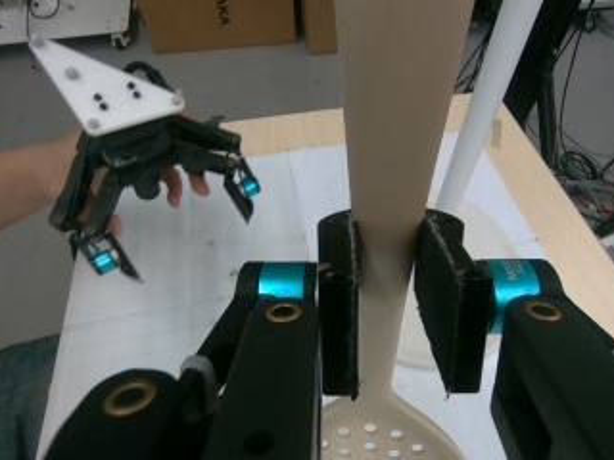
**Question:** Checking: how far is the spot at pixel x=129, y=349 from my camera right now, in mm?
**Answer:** Looks like 403 millimetres.

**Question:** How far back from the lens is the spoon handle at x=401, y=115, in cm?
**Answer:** I'd estimate 7 centimetres.

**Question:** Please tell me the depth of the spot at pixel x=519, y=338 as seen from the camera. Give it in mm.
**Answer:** It's roughly 63 millimetres from the lens.

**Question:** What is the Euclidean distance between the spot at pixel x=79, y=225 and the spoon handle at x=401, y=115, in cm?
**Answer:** It comes to 30 centimetres.

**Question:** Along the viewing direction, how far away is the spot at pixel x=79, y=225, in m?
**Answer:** It's 0.31 metres away.

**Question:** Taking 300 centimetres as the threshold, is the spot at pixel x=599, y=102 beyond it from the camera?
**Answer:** No.

